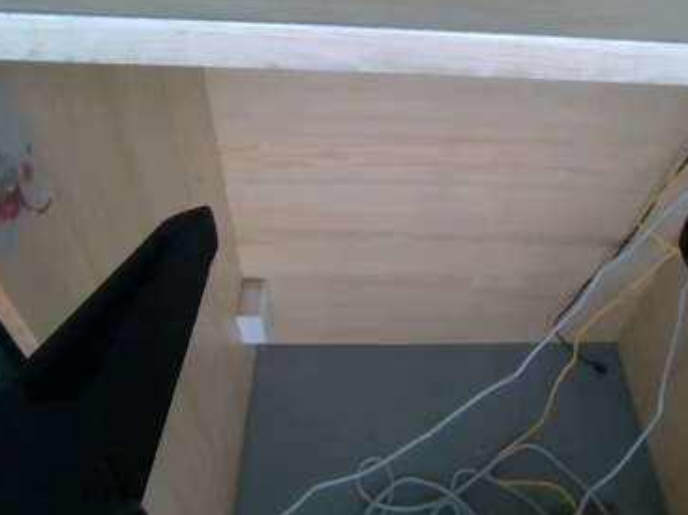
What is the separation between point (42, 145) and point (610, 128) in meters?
0.759

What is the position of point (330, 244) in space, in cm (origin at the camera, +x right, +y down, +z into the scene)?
(-1.7, -2.2, 107.2)

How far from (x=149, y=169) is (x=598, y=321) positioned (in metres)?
0.948

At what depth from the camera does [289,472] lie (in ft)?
3.743

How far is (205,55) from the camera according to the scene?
216mm

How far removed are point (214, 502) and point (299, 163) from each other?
0.520m

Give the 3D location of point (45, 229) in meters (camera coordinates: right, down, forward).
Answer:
(-0.188, -0.018, 0.419)

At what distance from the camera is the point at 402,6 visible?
223mm

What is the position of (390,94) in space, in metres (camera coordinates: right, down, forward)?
(0.068, -0.224, 0.850)

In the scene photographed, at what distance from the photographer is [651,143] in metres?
0.899

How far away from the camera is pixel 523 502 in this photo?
1.088 m

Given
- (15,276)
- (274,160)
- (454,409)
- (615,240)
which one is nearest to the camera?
(15,276)

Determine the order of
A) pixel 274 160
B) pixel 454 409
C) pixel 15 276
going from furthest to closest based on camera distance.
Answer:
pixel 454 409, pixel 274 160, pixel 15 276

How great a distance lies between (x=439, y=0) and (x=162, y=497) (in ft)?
2.086

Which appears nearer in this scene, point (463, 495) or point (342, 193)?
point (342, 193)

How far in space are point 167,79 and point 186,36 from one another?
0.495 metres

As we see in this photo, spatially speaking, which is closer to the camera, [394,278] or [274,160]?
[274,160]

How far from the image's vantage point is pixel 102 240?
1.670ft

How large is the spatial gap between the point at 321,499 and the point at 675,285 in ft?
2.401

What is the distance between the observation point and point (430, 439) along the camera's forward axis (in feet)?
3.829

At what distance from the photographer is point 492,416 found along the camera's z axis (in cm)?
118.5

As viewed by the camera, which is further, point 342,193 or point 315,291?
point 315,291

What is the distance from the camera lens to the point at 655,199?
98.3 cm
